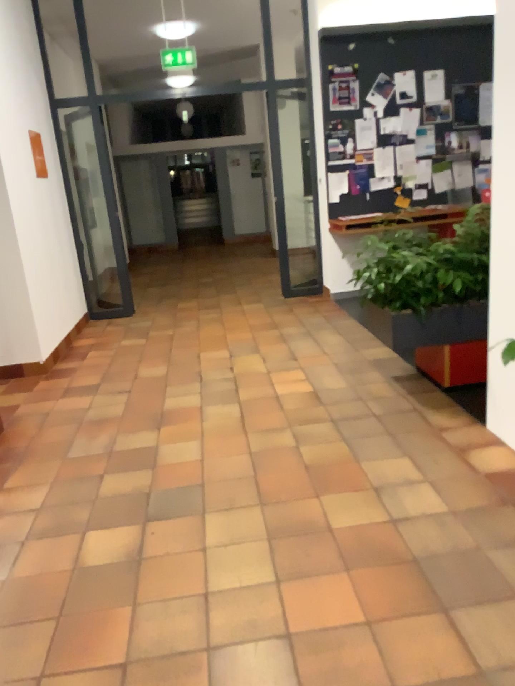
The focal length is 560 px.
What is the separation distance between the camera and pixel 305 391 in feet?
12.1

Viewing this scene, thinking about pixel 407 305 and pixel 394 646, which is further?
pixel 407 305

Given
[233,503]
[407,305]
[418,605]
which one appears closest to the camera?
[418,605]

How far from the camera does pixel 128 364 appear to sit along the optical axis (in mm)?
4602

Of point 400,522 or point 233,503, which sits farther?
point 233,503

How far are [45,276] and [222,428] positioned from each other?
2.53m

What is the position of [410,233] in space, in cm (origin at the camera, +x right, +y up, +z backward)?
(101, 67, -367)

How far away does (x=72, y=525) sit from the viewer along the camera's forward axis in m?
2.45

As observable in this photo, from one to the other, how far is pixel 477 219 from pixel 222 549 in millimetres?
2320

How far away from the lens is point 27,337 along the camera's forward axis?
4.53 m

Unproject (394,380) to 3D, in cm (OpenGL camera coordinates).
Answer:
(92, -30, -376)

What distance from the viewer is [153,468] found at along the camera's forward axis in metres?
2.87

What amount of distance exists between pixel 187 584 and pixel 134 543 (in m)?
0.36

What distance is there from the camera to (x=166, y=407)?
3.64m

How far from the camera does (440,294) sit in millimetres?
3252

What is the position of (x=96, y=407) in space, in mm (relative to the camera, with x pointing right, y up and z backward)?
(-1075, -484, -3773)

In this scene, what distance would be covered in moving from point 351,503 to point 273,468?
483 mm

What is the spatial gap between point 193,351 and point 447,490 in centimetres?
276

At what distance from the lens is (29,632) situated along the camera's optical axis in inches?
73.0

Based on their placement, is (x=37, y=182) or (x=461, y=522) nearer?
(x=461, y=522)

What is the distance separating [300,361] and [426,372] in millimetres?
1005

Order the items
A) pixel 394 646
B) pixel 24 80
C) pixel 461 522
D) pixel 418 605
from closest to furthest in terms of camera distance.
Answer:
pixel 394 646, pixel 418 605, pixel 461 522, pixel 24 80

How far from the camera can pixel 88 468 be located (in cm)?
294
